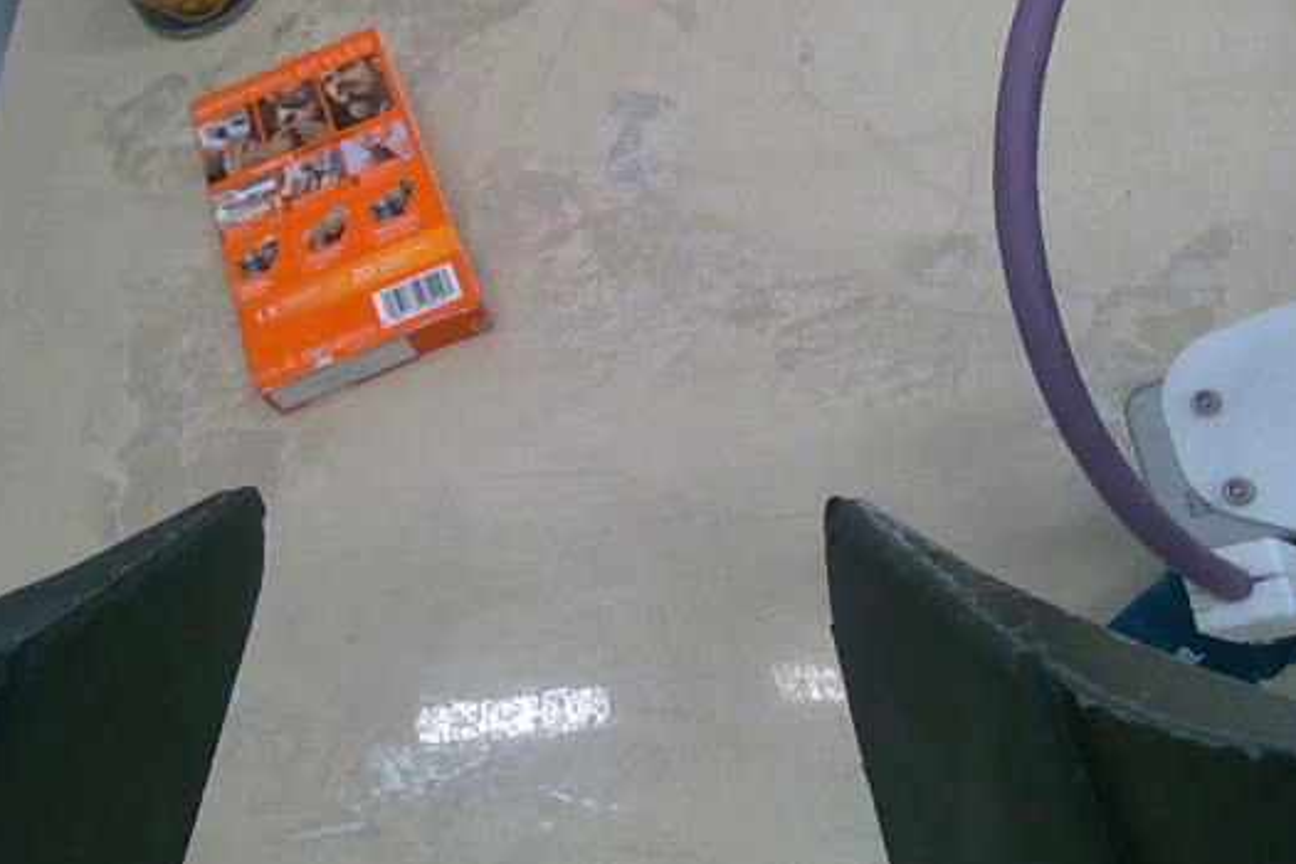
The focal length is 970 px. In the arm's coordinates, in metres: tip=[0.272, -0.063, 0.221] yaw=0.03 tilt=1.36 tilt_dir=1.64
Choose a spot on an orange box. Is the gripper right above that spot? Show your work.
Orange box: pixel (349, 275)
Spot straight below the gripper: (671, 721)
Gap right in the picture: about -0.124 m
Gap up in the picture: about 0.177 m
Picture right, in the arm's axes = (cos(yaw), sin(yaw)) = (cos(0.03), sin(0.03)) = (1.000, 0.030)
Picture up, in the arm's axes = (-sin(yaw), cos(yaw)) = (-0.030, 1.000)
Move = gap right * picture right + gap up * picture up = -0.124 * (1.000, 0.030) + 0.177 * (-0.030, 1.000) = (-0.129, 0.173) m
New position = tip + move = (0.272, -0.063) + (-0.129, 0.173) = (0.143, 0.110) m
Distance to move = sqrt((-0.129)^2 + 0.173^2) = 0.216 m
Lined up (within 0.02 m)? 0.216 >= 0.02, so no
